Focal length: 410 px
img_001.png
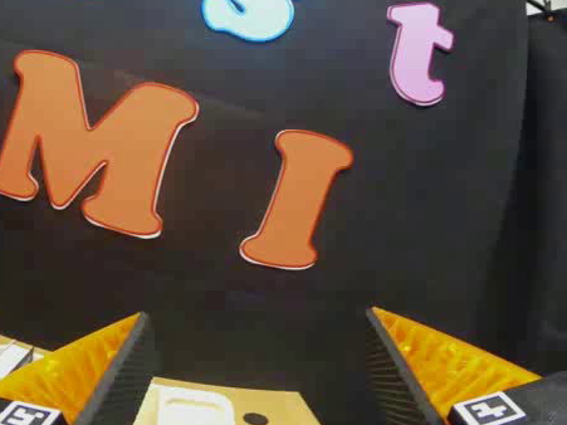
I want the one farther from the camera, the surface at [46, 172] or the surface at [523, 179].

surface at [523, 179]

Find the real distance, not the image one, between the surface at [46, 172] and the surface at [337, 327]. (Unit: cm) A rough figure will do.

72

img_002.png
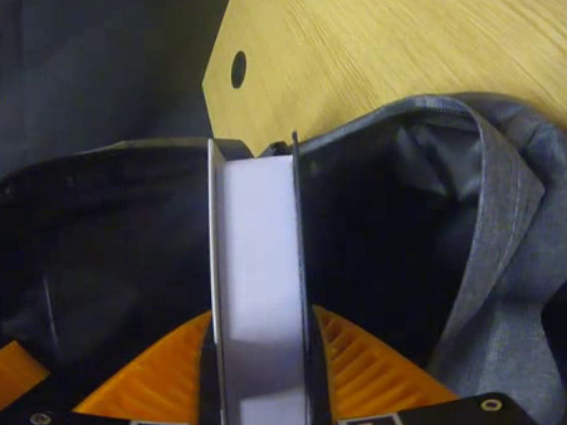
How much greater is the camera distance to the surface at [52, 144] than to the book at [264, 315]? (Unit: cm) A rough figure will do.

57

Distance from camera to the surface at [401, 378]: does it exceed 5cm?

yes

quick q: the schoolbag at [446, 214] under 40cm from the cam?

yes

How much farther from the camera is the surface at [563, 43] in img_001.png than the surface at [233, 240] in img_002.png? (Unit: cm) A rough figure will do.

70

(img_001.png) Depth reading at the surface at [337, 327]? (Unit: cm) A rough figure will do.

89

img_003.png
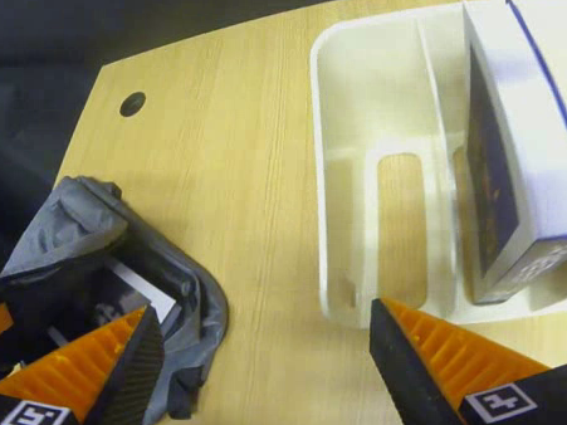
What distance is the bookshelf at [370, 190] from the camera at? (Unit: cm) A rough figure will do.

41

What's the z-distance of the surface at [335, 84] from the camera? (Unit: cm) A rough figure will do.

32

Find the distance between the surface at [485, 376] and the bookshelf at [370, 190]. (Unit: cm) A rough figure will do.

33

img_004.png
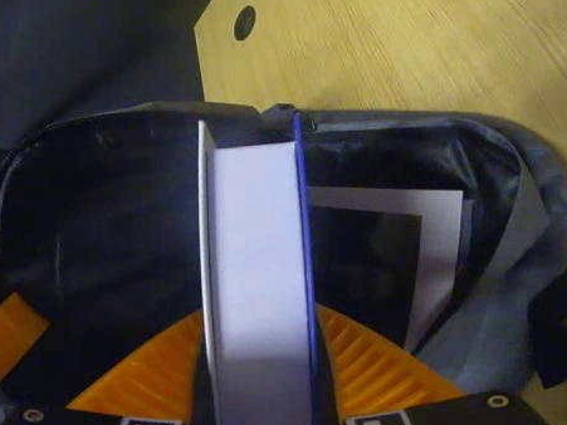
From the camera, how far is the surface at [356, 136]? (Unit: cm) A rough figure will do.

30

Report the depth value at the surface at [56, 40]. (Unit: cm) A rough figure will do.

57

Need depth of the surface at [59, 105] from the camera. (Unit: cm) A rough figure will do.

74

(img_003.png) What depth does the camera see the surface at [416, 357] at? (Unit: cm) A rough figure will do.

11

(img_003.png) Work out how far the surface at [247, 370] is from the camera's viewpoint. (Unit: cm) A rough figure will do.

40

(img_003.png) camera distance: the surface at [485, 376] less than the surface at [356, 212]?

yes

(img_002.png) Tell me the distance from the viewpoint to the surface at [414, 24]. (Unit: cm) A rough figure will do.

25

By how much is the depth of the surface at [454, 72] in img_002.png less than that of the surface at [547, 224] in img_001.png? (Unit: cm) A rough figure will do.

63

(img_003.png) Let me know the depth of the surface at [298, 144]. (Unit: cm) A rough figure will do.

49

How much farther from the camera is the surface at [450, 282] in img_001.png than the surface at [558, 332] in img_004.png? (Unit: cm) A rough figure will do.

76

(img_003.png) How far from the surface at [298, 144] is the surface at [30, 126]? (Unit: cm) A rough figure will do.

78

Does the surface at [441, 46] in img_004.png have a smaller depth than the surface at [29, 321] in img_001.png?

yes

